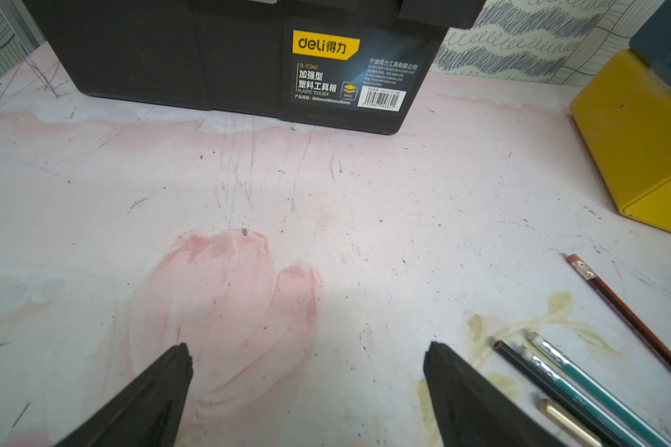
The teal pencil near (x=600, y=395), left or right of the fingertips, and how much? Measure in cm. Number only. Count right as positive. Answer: +16.8
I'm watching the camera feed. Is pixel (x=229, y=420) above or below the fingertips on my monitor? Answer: Below.
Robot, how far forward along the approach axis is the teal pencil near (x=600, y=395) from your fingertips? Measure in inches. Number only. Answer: 0.9
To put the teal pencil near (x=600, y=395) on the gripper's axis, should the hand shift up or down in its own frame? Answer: down
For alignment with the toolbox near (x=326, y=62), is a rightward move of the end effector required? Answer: Yes.
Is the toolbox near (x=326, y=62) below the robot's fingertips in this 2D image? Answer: No.
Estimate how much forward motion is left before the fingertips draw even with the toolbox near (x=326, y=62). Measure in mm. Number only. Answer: 187
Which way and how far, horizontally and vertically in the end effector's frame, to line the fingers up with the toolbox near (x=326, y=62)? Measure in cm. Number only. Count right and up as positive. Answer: +1.6, +10.2
